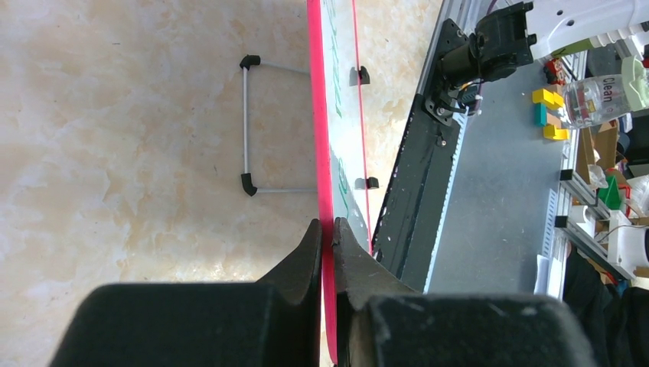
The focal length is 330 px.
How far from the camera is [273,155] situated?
382 mm

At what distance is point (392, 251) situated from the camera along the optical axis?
0.477 m

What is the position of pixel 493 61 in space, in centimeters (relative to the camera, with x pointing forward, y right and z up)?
(47.0, 23.4, 17.5)

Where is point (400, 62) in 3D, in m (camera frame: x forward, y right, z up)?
(0.524, 0.112, 0.193)

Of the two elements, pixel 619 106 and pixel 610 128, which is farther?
pixel 610 128

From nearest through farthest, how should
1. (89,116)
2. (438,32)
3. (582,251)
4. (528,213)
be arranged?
(89,116), (438,32), (528,213), (582,251)

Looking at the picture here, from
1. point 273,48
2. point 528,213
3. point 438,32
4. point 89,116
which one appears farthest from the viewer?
point 528,213

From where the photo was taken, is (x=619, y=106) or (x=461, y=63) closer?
(x=461, y=63)

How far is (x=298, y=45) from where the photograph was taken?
1.361 feet

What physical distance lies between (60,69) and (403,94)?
1.394ft

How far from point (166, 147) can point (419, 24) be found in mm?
457

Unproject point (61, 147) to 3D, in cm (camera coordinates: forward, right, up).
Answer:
(27.4, -22.5, 3.0)

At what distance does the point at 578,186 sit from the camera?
2.671 feet

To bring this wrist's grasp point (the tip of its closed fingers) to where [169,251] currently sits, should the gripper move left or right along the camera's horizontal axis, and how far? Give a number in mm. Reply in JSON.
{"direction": "left", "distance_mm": 153}

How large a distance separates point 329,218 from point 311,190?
0.270 metres

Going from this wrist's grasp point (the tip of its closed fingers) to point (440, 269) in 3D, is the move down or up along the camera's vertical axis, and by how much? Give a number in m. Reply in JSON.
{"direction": "down", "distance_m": 0.119}

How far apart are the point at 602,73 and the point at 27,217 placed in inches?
55.19

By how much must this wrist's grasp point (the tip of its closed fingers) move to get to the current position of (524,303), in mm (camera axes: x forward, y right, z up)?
(-117, 19, 8)

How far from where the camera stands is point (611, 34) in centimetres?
40.6

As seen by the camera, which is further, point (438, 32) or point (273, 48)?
point (438, 32)

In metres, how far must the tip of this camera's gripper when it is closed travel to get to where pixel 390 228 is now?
0.344

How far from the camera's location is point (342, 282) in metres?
0.078

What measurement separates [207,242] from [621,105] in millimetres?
947

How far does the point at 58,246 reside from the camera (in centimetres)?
26.8

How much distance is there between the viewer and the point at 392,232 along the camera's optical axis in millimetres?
480

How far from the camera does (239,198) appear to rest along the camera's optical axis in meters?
0.356

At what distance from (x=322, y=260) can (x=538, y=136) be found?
84.5 cm
